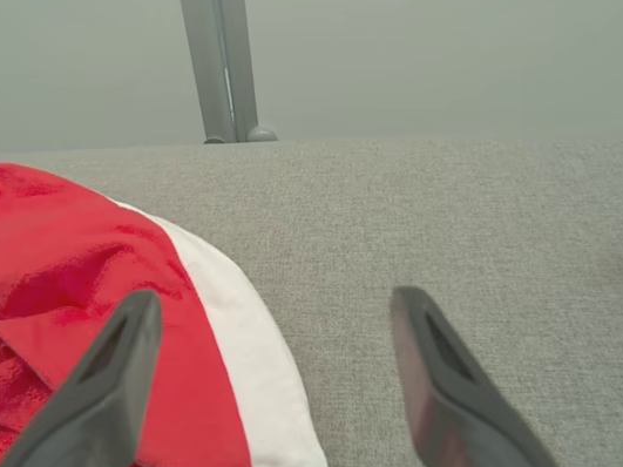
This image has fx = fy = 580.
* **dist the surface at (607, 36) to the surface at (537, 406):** 520 millimetres.
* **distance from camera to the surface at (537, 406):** 218 millimetres.
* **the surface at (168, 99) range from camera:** 685 millimetres.
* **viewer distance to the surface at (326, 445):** 206 millimetres.
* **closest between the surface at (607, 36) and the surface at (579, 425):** The surface at (579, 425).
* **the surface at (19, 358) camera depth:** 193 millimetres.
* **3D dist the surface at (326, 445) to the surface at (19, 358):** 115 millimetres.
